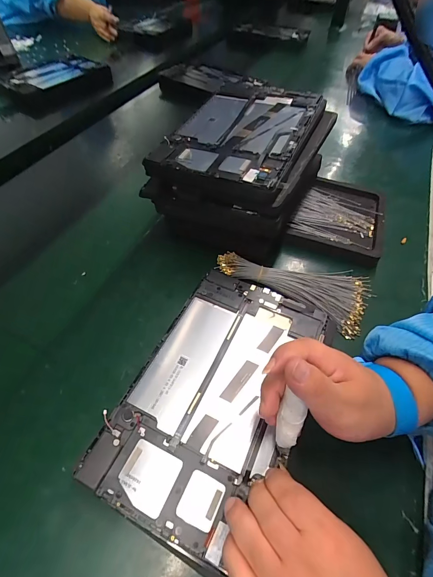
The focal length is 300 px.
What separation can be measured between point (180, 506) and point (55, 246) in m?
0.366

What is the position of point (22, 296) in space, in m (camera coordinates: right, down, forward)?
(-0.244, 0.010, 0.381)

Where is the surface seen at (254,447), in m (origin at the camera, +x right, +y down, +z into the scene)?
(0.032, 0.133, 0.253)

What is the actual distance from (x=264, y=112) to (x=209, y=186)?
0.534ft

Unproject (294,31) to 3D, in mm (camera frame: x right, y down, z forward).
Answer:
(238, -789, 931)

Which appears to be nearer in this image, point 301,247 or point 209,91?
point 301,247

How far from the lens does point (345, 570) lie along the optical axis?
0.168m

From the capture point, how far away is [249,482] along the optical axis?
23.6 centimetres

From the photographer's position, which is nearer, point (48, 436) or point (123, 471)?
point (123, 471)

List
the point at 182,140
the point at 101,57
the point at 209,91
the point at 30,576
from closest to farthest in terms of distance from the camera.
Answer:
the point at 30,576, the point at 182,140, the point at 209,91, the point at 101,57

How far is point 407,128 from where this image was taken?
2.147 feet

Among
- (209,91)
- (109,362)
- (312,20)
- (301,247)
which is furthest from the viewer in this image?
(312,20)

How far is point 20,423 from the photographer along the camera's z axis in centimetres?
27.3

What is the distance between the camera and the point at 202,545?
0.213 m

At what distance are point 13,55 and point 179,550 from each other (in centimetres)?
109.0

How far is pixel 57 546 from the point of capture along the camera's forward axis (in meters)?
0.230

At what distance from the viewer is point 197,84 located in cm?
73.4

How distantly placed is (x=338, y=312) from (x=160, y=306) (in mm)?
209

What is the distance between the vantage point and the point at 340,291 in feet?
1.204

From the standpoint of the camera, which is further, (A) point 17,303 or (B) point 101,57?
(B) point 101,57

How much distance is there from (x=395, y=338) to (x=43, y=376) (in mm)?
334

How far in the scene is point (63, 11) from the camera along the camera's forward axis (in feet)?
3.287

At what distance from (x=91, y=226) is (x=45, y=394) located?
0.255m
